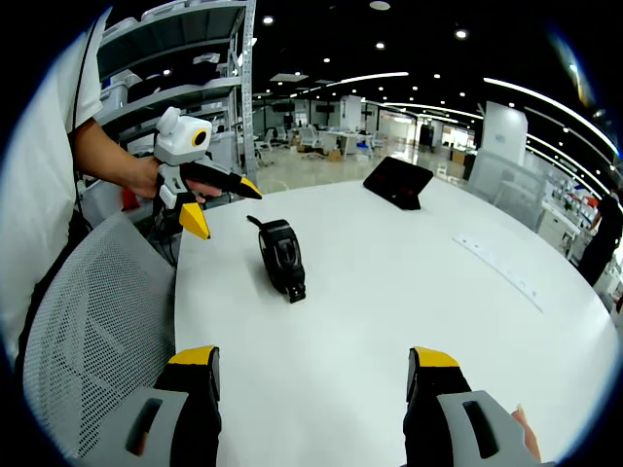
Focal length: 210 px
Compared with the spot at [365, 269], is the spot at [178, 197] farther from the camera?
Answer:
Nope.
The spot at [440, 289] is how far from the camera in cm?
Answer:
27 centimeters.
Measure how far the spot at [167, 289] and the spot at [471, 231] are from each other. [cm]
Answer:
68 centimeters.
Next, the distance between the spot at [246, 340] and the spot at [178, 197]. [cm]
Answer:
18 centimeters.
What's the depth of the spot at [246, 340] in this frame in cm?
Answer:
21 centimeters.
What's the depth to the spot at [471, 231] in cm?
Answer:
42 centimeters.
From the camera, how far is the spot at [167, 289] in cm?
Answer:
29 centimeters.
